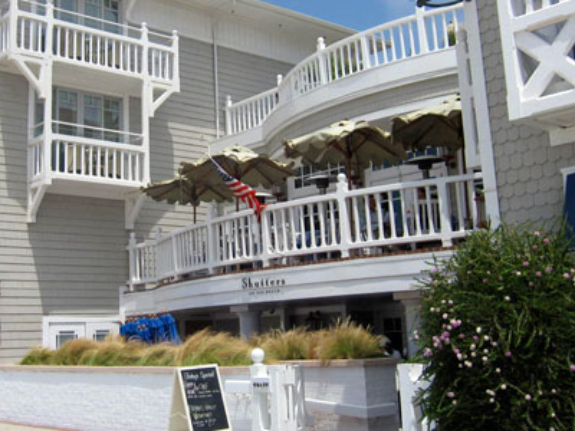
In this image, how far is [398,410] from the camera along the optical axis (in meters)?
9.32

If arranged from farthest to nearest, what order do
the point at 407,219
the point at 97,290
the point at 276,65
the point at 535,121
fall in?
1. the point at 276,65
2. the point at 97,290
3. the point at 407,219
4. the point at 535,121

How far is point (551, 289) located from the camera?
24.5 feet

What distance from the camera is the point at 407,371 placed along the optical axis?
8239 mm

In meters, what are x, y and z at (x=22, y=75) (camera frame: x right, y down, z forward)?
(-5.87, -3.11, 17.36)

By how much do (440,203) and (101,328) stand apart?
378 inches

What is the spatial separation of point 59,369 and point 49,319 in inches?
179

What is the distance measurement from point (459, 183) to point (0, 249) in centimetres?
995

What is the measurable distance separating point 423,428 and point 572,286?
203cm

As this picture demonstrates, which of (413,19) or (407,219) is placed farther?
(413,19)

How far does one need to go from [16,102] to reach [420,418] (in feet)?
40.9

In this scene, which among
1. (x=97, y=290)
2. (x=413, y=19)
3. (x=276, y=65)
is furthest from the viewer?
(x=276, y=65)

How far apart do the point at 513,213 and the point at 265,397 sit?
11.2 feet

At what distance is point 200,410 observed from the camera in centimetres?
924

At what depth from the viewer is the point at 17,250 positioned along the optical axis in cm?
1659

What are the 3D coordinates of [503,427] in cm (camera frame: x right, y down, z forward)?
(192, 189, 737)

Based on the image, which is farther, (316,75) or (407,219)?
(316,75)

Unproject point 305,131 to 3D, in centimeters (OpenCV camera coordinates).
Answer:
(36, -174, 1669)

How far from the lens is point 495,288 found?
757cm

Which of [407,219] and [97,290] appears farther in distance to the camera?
[97,290]

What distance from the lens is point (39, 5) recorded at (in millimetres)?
16863

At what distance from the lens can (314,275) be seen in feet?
38.8

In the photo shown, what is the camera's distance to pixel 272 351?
1022 centimetres
